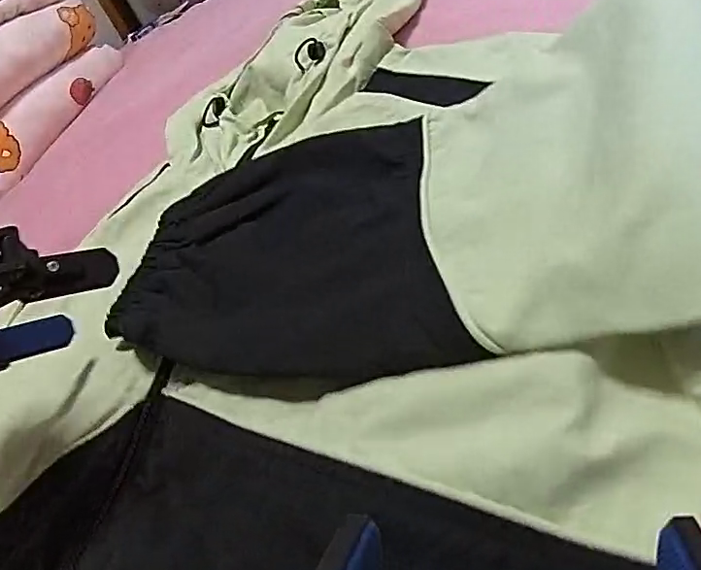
camera to the point at 650,398 distance pls
Tell me briefly.
=> Depth: 151 mm.
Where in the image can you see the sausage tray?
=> I can't see the sausage tray here.
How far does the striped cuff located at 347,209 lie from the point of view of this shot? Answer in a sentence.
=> I don't see a striped cuff.
Is there a cuff in view? Reply YES or NO.
=> YES
